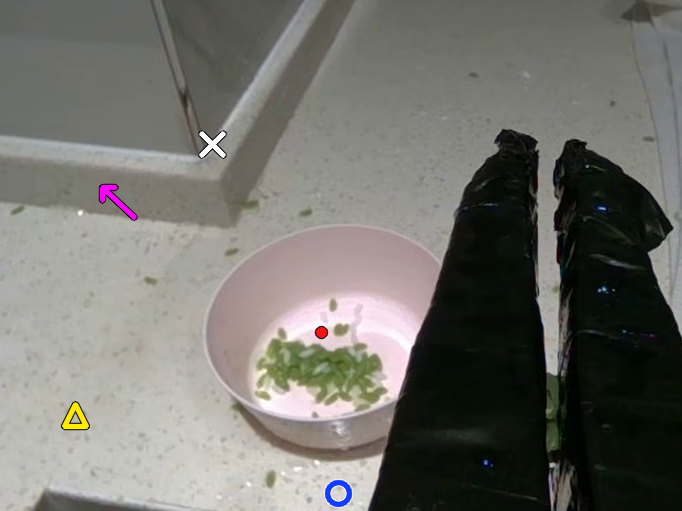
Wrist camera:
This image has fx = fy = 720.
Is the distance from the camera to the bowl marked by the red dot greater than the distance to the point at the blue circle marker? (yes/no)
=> yes
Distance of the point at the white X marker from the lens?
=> about 45.1 cm
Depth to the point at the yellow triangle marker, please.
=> about 38.1 cm
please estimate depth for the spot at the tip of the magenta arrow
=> about 46.5 cm
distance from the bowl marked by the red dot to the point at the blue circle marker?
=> about 9.2 cm
